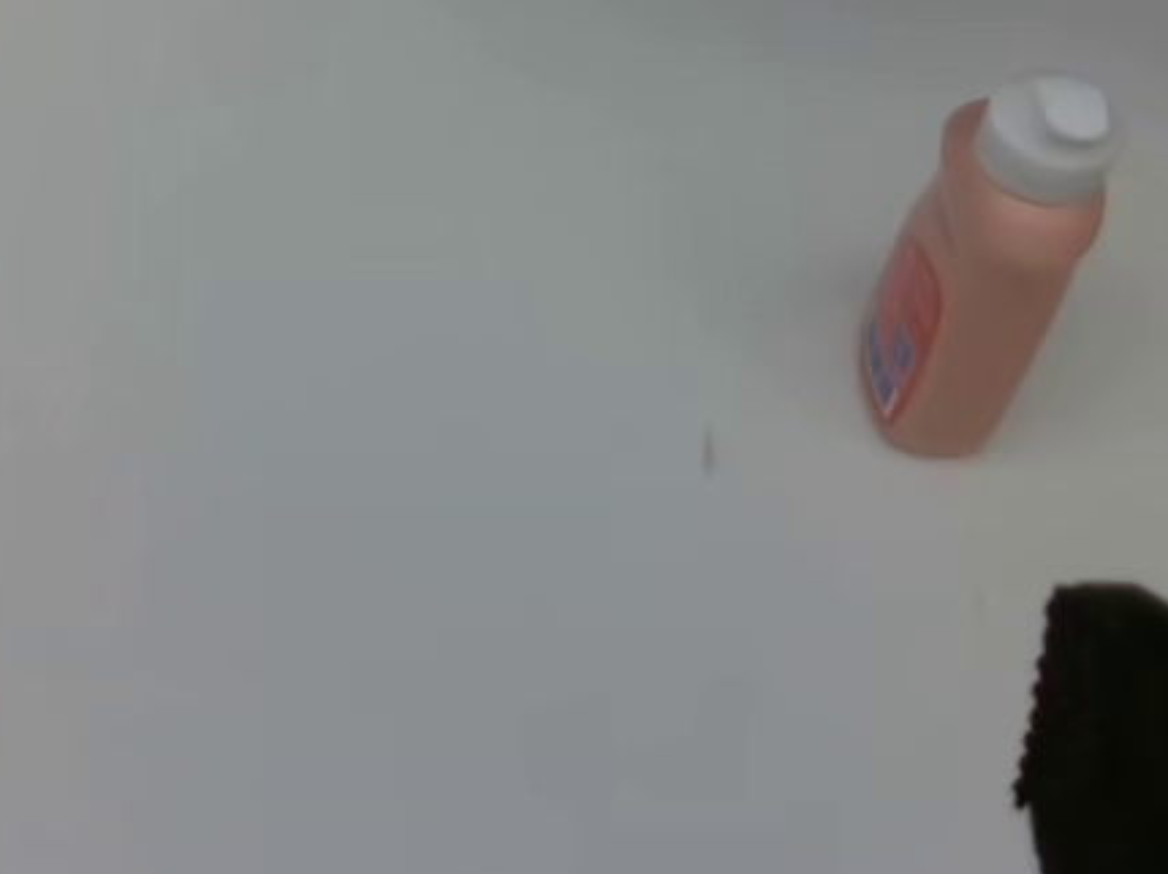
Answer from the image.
The width of the pink bottle at 995,237 is 0.038 m.
